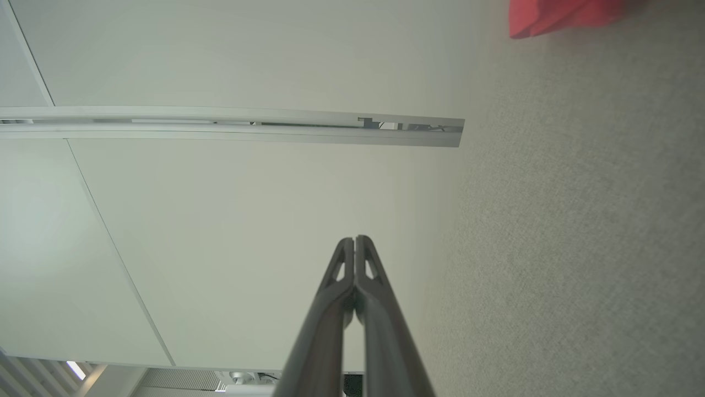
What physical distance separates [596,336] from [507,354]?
0.309 ft

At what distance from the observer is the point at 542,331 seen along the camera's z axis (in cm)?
18.5

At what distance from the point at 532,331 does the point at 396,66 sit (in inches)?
22.97

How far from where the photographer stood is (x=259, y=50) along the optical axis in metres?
0.595

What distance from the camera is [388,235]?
2.654 feet

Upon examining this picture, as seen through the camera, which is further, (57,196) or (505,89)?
(57,196)

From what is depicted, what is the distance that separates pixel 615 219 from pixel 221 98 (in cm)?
73.2

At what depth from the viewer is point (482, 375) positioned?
0.269 metres

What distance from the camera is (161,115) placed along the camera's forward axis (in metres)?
0.612

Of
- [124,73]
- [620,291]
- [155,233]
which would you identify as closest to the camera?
[620,291]

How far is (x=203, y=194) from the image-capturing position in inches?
29.00

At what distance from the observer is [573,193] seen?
0.541ft

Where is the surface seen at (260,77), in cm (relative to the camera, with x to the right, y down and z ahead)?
(-20.7, -32.4, 62.3)

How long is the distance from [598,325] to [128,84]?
0.906 metres

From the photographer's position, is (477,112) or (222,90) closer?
(477,112)

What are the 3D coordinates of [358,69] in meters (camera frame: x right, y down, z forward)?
(0.018, -0.333, 0.607)

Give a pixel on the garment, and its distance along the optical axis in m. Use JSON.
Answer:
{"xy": [557, 16], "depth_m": 0.138}

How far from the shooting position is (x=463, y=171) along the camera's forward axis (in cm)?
35.1
